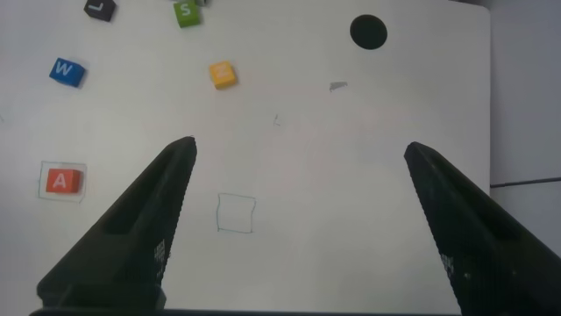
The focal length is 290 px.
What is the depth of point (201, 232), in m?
0.372
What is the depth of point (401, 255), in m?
0.388
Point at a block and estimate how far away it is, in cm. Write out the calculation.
Location: (67, 73)
Edges: (62, 82), (72, 62)
Apparent span = sqrt((72 - 62)^2 + (82 - 62)^2) = 22 px
True span ≈ 3.0 cm
Distance = focal length * true span / apparent span = 290 * 3.0 / 22 = 39.5 cm
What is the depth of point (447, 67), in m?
0.437
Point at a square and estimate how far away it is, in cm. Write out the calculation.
Location: (237, 205)
Edges: (233, 231), (237, 195)
Apparent span = sqrt((237 - 233)^2 + (231 - 195)^2) = 36 px
True span ≈ 4.7 cm
Distance = focal length * true span / apparent span = 290 * 4.7 / 36 = 37.9 cm
